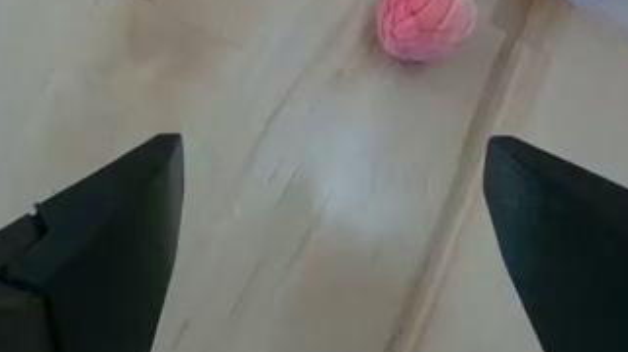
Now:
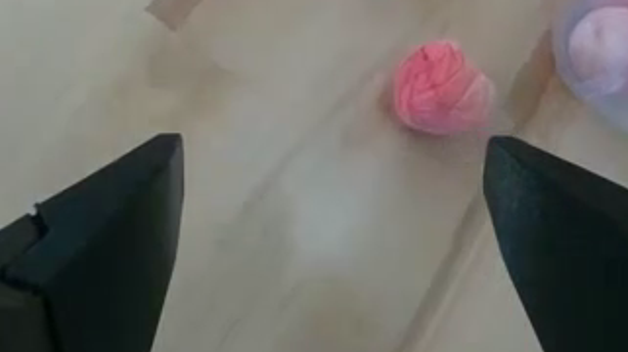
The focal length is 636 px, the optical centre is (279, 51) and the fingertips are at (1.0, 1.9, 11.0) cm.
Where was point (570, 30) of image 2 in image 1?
out of view
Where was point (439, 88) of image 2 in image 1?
[419, 15]
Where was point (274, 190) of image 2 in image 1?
[269, 142]
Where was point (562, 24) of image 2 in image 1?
out of view
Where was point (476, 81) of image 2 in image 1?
[456, 1]
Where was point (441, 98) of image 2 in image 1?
[422, 23]
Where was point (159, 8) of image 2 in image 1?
out of view
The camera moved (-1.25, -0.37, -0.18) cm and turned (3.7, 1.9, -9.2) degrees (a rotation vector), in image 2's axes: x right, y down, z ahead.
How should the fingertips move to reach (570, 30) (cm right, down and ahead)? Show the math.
Same point in image 1: out of view, so can't triangulate
Depth by eye: about 20.7 cm
Right of the camera = (x - centre x) * depth / focal length = (570 - 279) * 20.7 / 636 = 9.5 cm
Down from the camera = (y - centre y) * depth / focal length = (30 - 51) * 20.7 / 636 = -0.7 cm
Offset = (right, down, depth) - fingertips = (9.5, -0.7, 20.7) - (1.0, 1.9, 11.0) = (8.5, -2.6, 9.7) cm
Would the fingertips close on that exact spot? no
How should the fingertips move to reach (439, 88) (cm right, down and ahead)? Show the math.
Same point in image 1: (419, 15)
Lens distortion: small
With the camera's turn undone = (419, 15) rotated by (-3.7, -1.9, 9.2) degrees = (398, 77)
Shift in x = 398 - 439 = -41 px
Pixels from centre = 398 - 279 = 119 px
Depth = (focal length * move right - pixels from centre * move ahead) / shift = (636 * (-1.25) - 119 * (-0.18)) / (-41) = (-795 - (-21.42)) / (-41) = -773.58 / (-41) = 18.9 cm
Right of the camera = (x - centre x) * depth / focal length = (439 - 279) * 18.9 / 636 = 4.8 cm
Down from the camera = (y - centre y) * depth / focal length = (88 - 51) * 18.9 / 636 = 1.1 cm
Offset = (right, down, depth) - fingertips = (4.8, 1.1, 18.9) - (1.0, 1.9, 11.0) = (3.8, -0.8, 7.9) cm
Would the fingertips close on that exact spot? no
